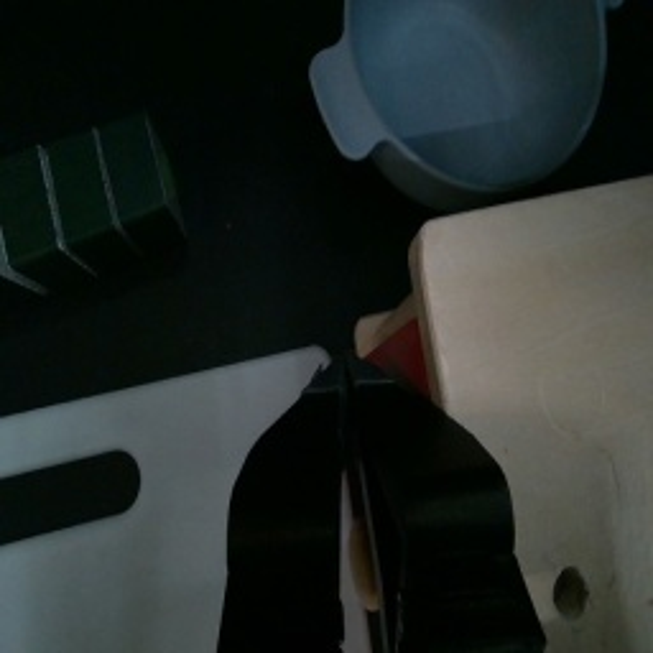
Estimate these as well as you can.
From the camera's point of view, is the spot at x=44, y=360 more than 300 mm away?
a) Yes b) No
b

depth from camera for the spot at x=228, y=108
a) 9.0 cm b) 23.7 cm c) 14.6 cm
b

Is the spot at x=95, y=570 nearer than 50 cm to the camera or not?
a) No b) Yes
b

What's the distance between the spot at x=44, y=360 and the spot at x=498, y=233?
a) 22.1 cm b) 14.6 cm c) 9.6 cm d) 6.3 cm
a

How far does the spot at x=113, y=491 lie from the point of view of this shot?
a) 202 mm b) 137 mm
a

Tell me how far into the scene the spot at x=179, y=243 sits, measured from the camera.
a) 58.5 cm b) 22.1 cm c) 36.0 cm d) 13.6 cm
b

